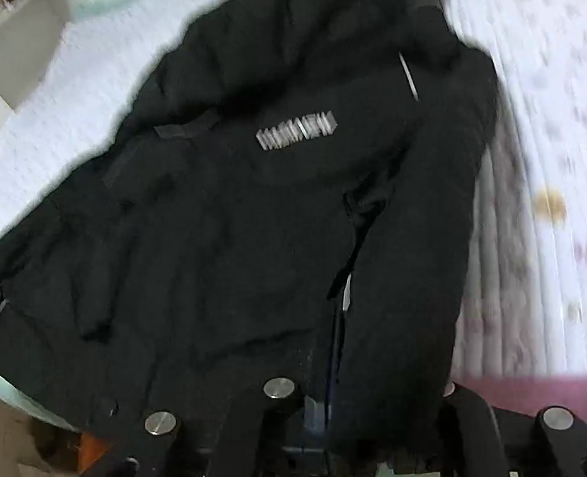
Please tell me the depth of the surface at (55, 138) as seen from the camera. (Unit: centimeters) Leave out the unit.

77.4

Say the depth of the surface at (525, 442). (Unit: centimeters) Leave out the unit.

6.5

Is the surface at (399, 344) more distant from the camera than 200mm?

No.

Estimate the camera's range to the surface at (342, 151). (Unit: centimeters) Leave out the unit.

27.5

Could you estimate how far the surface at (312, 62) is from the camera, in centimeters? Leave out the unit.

34.3

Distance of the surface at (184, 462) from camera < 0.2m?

Yes.

